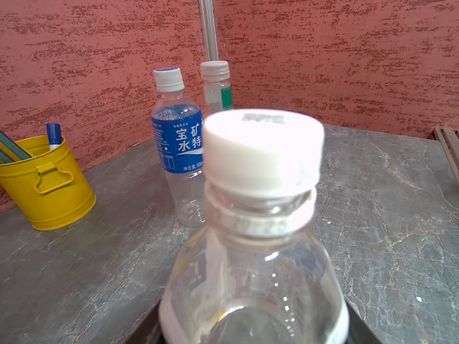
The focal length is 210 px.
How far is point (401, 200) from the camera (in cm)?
35.3
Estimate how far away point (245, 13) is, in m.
0.67
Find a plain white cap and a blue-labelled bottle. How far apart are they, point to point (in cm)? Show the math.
Plain white cap: at (168, 76), depth ≈ 23.0 cm
Blue-labelled bottle: at (176, 116), depth ≈ 24.1 cm
Gap across the image ≈ 4.0 cm
Depth gap = 24.1 - 23.0 = 1.1 cm
Straight-line distance = √(gap across the image² + depth gap²) = √(4.0² + 1.1²) = 4.1 cm
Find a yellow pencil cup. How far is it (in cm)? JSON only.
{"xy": [43, 181], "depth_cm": 29.6}
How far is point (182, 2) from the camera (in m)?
0.64
